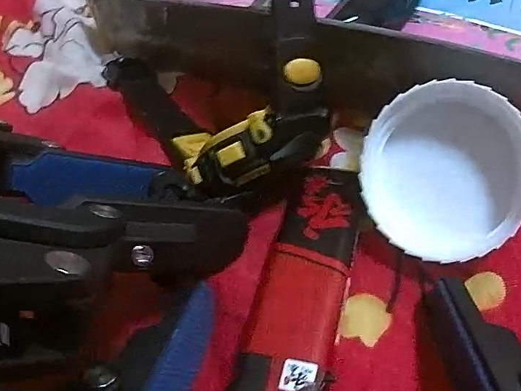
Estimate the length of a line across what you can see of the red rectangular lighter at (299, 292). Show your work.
Real span ≈ 2.2 cm
Opposite edges: (260, 282), (343, 305)
Apparent span = sqrt((343 - 260)^2 + (305 - 282)^2) = 86 px
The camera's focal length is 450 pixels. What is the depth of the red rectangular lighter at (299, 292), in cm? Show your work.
Distance = focal length * real span / apparent span = 450 * 2.2 / 86 = 11.5 cm
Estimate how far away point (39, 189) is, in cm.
10.9
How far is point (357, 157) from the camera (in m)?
0.149
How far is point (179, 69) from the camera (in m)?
0.180
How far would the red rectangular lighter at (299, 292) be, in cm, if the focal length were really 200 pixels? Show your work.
Distance = focal length * real span / apparent span = 200 * 2.2 / 86 = 5.1 cm
